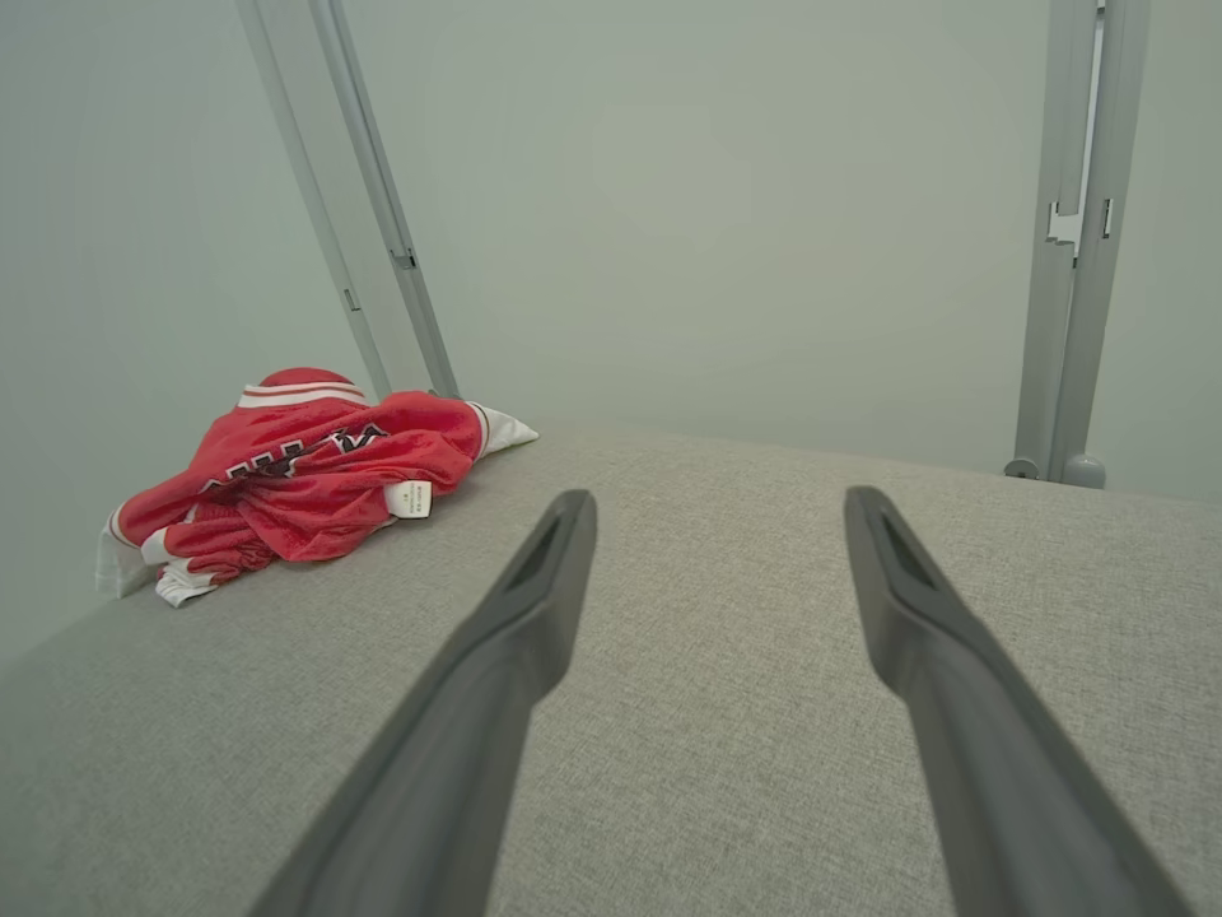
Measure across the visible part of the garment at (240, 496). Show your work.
Physical span ~ 27.7 cm
Endpoints: (98, 565), (447, 398)
Span in pixels = sqrt((447 - 98)**2 + (565 - 398)**2) = 387 px
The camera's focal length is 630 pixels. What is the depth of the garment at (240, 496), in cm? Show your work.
Distance from the camera = focal length * physical span / span in pixels = 630 * 27.7 / 387 = 45.1 cm
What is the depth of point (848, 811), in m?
0.217
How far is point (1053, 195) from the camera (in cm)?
57.6
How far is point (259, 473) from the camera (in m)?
0.431
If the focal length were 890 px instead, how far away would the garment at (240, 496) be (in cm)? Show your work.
Distance from the camera = focal length * physical span / span in pixels = 890 * 27.7 / 387 = 63.7 cm
